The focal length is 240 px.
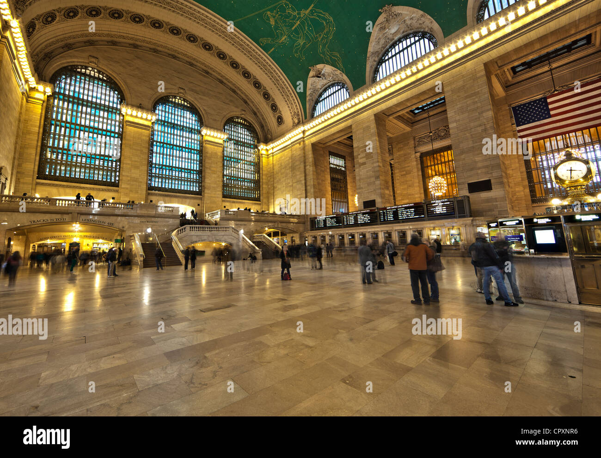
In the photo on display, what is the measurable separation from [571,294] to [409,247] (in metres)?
3.01

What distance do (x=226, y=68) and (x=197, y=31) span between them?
474 centimetres

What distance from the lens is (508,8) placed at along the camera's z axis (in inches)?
589

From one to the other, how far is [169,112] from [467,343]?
33728 mm

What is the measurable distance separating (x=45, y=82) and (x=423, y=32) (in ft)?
108

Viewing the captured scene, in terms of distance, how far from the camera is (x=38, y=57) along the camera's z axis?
20109mm

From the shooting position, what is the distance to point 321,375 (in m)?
2.22

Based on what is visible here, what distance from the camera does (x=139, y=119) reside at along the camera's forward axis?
24.9 meters

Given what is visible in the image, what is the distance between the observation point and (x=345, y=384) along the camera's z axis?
2.05 meters

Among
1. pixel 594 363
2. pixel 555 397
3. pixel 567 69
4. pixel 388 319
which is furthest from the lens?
pixel 567 69

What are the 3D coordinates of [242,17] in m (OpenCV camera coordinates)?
(-5.92, -21.40, 23.95)

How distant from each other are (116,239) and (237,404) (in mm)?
22135

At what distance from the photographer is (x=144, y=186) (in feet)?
80.5

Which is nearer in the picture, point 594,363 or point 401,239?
point 594,363

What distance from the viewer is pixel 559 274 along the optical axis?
4641 millimetres

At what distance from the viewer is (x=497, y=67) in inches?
666

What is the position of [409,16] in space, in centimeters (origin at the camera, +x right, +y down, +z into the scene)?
(922, -1798, 2003)

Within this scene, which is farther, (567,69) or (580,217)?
(567,69)

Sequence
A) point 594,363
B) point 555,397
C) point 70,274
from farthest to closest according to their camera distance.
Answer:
point 70,274 → point 594,363 → point 555,397

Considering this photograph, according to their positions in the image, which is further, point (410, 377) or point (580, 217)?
point (580, 217)

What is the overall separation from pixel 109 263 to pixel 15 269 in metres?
2.60

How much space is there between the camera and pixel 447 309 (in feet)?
14.2

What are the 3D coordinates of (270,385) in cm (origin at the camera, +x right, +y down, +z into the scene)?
(-26, 135, 204)
